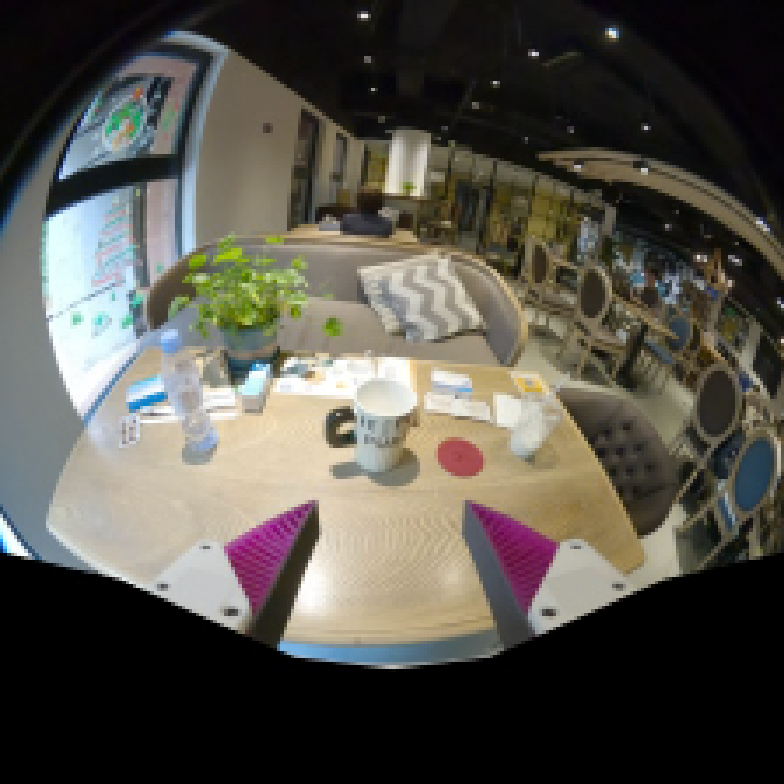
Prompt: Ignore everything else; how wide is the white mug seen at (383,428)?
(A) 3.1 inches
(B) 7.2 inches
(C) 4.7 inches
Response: C

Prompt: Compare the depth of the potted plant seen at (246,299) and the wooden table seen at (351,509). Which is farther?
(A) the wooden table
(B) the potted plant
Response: B

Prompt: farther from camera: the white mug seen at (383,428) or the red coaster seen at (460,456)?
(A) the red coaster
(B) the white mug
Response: A

